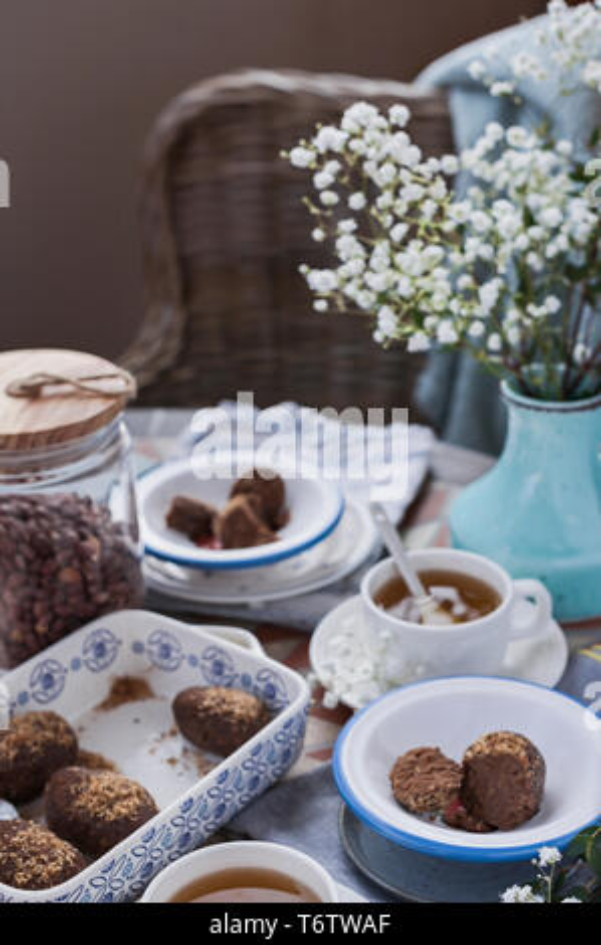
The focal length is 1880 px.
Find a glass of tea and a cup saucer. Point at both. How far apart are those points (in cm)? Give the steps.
Glass of tea: pixel (244, 877), depth ≈ 94.9 cm
Cup saucer: pixel (372, 680), depth ≈ 114.6 cm
Gap across the image ≈ 10.6 cm
Depth gap = 114.6 − 94.9 = 19.7 cm
Straight-line distance = √(gap across the image² + depth gap²) = √(10.6² + 19.7²) = 22.4 cm
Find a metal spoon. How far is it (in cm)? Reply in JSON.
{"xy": [407, 570], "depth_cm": 116.5}
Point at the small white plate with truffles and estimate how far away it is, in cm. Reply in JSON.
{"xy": [234, 511], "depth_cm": 128.2}
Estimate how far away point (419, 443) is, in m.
1.428
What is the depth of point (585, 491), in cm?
120.9
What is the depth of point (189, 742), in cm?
111.3
